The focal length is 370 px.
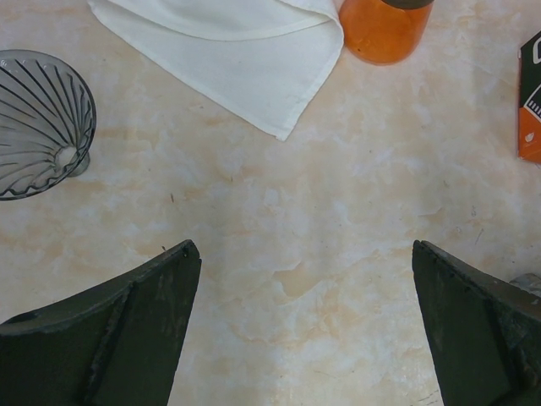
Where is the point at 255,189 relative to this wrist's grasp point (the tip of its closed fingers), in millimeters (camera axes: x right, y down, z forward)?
(-27, -32, 196)

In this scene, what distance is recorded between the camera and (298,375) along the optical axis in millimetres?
314

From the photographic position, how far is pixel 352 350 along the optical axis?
12.53 inches

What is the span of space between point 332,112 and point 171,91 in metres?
0.16

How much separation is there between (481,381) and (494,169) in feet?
1.08

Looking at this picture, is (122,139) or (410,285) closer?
(410,285)

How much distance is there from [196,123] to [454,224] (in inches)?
10.56

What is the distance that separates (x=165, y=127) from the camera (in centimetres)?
35.4

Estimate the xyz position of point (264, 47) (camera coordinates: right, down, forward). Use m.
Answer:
(-0.006, -0.157, 0.370)

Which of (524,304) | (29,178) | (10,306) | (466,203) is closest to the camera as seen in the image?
(524,304)

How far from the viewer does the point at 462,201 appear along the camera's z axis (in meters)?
0.35

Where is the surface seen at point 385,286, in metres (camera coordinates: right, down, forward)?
(0.107, 0.077, 0.329)

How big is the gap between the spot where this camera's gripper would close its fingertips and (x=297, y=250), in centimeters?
18.8

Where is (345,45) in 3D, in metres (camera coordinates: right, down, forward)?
(0.078, -0.165, 0.375)

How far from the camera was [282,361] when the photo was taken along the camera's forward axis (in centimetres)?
31.6

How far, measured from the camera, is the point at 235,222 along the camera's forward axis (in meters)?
0.34

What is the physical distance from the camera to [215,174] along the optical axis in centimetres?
34.7

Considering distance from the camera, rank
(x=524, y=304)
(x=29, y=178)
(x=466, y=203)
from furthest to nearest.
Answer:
(x=466, y=203) → (x=29, y=178) → (x=524, y=304)

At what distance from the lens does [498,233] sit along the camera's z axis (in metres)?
0.34

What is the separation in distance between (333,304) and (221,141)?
7.23 inches

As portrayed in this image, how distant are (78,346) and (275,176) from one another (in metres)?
0.28

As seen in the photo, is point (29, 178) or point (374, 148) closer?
point (29, 178)

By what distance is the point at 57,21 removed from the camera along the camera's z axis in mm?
373

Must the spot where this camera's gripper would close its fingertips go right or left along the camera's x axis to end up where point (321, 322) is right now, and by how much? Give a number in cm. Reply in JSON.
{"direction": "right", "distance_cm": 3.2}

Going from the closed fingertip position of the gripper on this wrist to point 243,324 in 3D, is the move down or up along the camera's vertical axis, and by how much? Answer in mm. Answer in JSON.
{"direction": "down", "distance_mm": 86}

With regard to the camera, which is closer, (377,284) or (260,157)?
(377,284)
